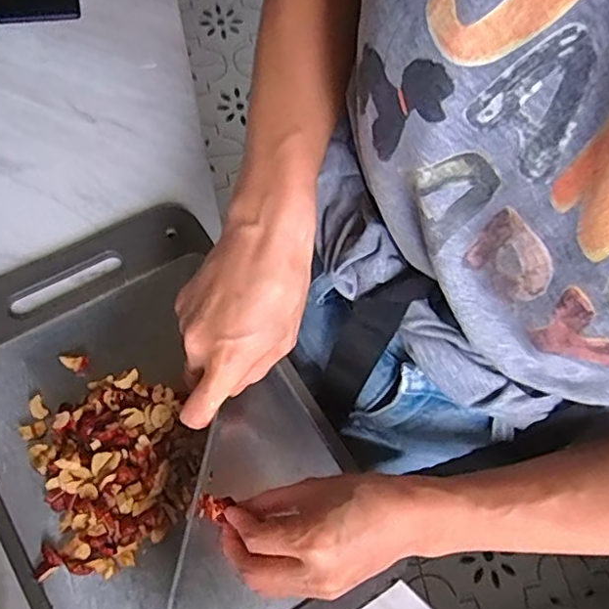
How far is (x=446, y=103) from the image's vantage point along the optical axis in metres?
0.24

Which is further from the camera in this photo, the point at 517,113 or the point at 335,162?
the point at 335,162

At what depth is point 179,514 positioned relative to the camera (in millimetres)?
397

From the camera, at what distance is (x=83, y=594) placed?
0.37 metres

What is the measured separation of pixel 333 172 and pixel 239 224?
84 millimetres

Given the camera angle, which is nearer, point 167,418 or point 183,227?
point 167,418

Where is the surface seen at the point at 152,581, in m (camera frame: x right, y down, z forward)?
(-0.105, 0.192, 0.381)

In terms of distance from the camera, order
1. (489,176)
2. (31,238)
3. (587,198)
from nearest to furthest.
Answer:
(587,198) < (489,176) < (31,238)

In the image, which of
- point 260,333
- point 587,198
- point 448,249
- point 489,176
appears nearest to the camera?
point 587,198

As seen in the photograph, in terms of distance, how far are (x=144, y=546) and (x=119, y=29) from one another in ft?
1.64

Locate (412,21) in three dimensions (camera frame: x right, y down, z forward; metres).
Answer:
(0.039, -0.106, 0.237)

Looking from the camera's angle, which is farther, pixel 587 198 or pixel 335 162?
pixel 335 162

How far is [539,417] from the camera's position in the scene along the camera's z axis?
0.39 metres

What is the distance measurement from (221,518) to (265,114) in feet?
0.87

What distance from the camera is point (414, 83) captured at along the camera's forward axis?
9.57 inches

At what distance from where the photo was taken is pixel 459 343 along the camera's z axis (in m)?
0.37

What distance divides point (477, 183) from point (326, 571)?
0.23m

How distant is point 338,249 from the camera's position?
374 millimetres

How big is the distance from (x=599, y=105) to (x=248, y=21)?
1859mm

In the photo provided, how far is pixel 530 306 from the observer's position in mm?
264

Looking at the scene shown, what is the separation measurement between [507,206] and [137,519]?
11.93 inches

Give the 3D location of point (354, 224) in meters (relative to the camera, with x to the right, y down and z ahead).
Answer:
(0.029, -0.049, 0.375)

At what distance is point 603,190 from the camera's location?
0.703 feet
